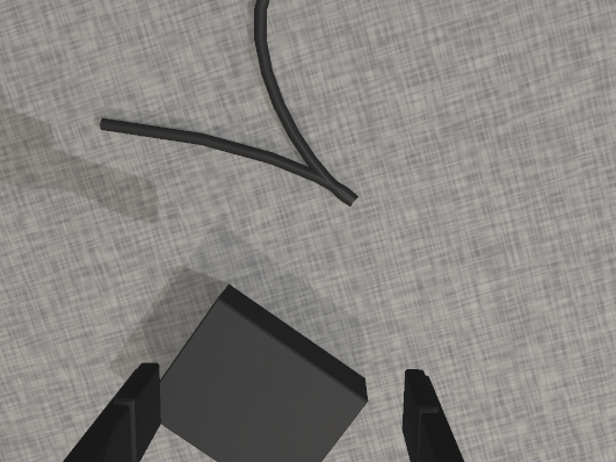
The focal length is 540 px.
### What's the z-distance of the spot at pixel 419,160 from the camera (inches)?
Depth: 9.7 in.

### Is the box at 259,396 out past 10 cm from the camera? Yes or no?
Yes.

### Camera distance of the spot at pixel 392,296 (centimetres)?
About 25.6 cm from the camera.

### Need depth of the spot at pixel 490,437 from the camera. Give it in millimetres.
I'd estimate 264 mm.

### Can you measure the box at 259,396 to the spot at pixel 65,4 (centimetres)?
Roughly 19.7 cm in a straight line.

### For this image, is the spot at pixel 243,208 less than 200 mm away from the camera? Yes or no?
No.

